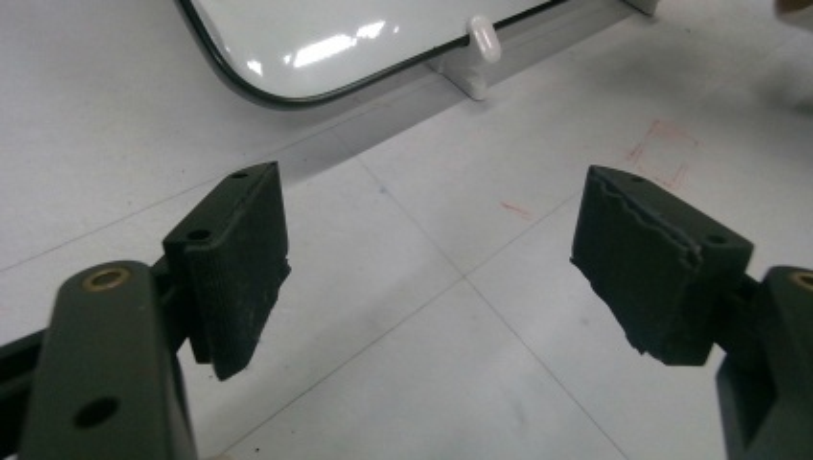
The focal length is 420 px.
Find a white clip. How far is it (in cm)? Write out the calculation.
Location: (459, 64)
Endpoints: (455, 83), (494, 31)
Apparent size = sqrt((494 - 455)^2 + (83 - 31)^2) = 65 px
Real size: about 3.2 cm
Depth = focal length * real size / apparent size = 420 * 3.2 / 65 = 20.7 cm
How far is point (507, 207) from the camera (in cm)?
18.3
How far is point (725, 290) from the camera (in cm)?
7.4
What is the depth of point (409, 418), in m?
0.131
